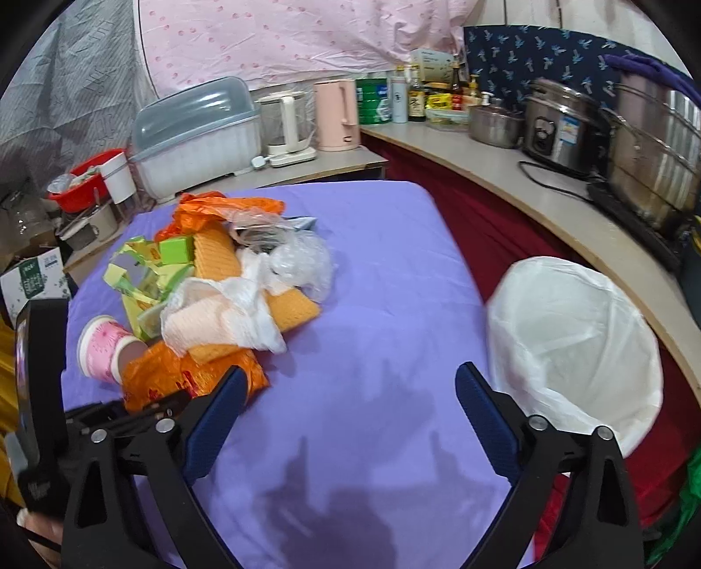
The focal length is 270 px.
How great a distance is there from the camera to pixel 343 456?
178mm

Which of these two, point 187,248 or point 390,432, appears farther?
point 187,248

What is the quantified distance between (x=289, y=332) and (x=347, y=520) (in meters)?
0.179

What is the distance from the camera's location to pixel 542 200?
0.387 meters

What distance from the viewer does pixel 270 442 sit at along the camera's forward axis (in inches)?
7.26

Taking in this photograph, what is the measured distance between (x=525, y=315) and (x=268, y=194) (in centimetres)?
48.9

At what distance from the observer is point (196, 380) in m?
0.197

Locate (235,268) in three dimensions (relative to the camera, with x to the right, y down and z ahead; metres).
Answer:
(-0.133, -0.030, 0.289)

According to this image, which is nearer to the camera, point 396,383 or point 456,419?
point 456,419

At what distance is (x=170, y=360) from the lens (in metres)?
0.195

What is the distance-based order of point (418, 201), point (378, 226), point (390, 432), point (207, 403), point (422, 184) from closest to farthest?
point (207, 403), point (390, 432), point (378, 226), point (418, 201), point (422, 184)

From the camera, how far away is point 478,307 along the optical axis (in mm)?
278

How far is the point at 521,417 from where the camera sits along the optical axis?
69 millimetres

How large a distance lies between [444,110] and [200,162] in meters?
0.819

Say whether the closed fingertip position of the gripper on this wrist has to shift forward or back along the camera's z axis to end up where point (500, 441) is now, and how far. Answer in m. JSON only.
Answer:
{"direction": "back", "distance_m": 0.061}

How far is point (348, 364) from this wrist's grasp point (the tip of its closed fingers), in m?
0.110

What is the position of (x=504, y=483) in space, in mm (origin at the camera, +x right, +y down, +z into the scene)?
(119, 148, 150)

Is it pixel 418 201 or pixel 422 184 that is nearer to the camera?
pixel 418 201

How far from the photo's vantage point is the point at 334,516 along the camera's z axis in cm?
14.4

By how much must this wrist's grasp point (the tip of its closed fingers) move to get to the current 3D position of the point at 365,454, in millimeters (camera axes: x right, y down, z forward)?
(8, 84, 49)

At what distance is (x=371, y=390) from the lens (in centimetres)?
21.7

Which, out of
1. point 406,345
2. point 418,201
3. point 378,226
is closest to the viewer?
point 406,345

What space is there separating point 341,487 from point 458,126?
0.981 meters

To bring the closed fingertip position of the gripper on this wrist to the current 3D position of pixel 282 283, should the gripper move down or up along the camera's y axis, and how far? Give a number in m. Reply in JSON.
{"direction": "up", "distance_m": 0.048}

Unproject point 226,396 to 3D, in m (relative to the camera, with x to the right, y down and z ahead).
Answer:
(-0.048, 0.039, 0.091)

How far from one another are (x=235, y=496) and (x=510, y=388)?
0.780ft

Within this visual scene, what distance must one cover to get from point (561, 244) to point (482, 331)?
0.840 feet
